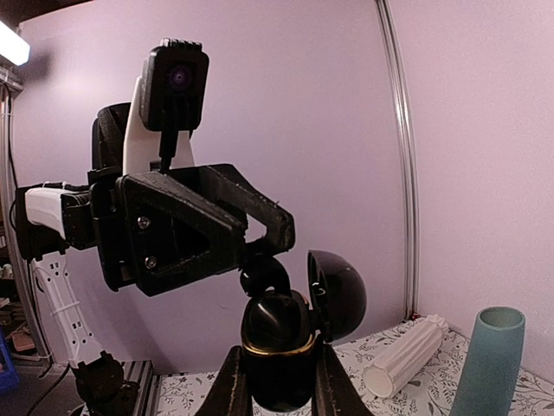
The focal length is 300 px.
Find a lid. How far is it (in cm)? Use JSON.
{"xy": [338, 289], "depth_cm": 7.6}
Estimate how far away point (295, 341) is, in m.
0.074
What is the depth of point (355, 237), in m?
0.730
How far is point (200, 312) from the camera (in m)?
0.654
